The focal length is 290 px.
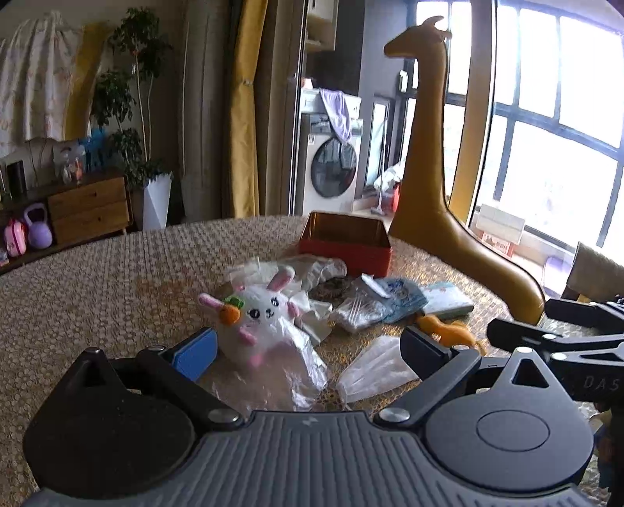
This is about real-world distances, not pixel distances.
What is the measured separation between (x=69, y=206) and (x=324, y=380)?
1628mm

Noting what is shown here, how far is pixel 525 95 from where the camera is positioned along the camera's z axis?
159.1cm

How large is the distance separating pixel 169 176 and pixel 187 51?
79.4cm

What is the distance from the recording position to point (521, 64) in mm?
1475

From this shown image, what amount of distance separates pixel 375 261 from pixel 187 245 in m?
0.414

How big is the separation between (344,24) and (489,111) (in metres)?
1.750

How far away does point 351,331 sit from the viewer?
1.360 ft

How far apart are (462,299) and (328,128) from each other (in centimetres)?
169.9

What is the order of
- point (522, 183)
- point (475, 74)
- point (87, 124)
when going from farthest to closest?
point (522, 183)
point (87, 124)
point (475, 74)

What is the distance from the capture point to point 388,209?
2.695 m

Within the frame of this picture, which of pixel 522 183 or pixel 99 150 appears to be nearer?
pixel 99 150

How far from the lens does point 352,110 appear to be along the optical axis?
6.599 ft

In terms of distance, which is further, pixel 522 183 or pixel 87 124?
pixel 522 183

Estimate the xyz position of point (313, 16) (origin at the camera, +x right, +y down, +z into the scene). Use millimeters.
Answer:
(38, -1928, 1723)

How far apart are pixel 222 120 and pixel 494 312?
1.676 meters

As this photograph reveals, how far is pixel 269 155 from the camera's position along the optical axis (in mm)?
1679

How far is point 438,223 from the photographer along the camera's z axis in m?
0.893

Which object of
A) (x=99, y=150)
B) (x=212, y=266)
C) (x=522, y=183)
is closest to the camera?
(x=212, y=266)

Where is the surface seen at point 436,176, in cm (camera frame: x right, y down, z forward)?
(42.5, -27.7, 88.4)

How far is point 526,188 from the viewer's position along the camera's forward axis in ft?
6.300

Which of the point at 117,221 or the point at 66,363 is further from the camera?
the point at 117,221

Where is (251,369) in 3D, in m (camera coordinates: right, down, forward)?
(-0.067, 0.129, 0.322)

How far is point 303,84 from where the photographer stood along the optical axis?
1621 millimetres
